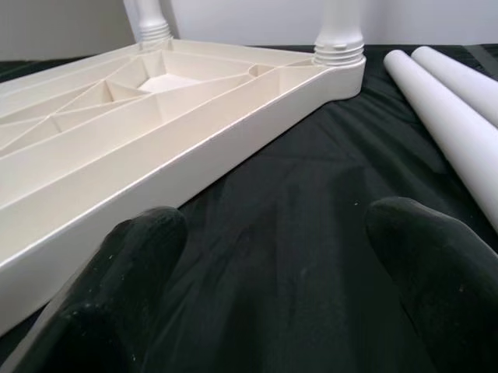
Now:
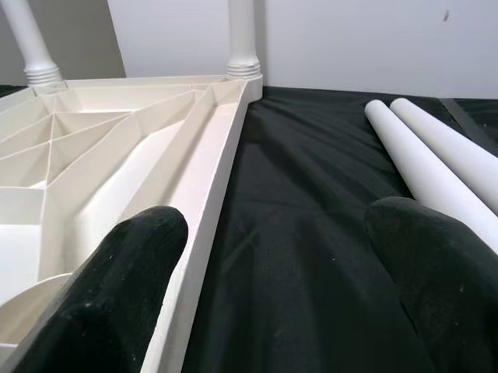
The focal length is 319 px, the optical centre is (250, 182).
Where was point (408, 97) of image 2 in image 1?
[430, 46]
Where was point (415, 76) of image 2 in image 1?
[440, 24]
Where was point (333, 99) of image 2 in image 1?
hidden
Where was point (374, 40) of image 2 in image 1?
out of view
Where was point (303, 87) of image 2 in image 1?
hidden
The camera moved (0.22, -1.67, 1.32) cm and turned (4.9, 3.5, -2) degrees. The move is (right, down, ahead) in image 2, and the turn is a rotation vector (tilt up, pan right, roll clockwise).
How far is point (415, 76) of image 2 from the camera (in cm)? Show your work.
In image 1: (440, 24)
Lens distortion: small
With the camera's turn undone = (440, 24) rotated by (-4.9, -3.5, 2) degrees = (413, 67)
Shift in y = 67 - 76 = -9 px, too small to triangulate
Estimated depth ~ 45.6 cm
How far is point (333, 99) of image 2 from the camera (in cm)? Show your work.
In image 1: hidden, so can't triangulate
Estimated depth ~ 46.0 cm
